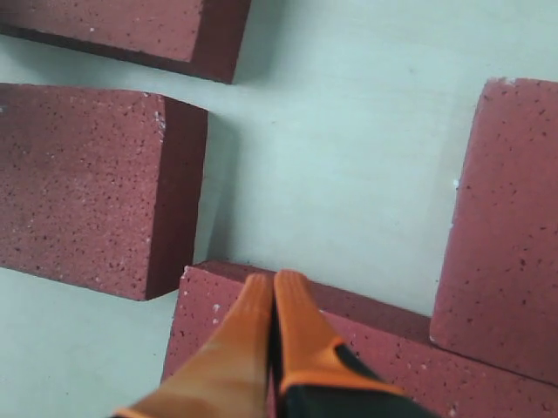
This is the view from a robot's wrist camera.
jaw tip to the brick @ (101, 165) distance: 17 centimetres
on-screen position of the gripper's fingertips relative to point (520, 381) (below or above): above
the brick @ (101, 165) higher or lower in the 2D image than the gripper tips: higher
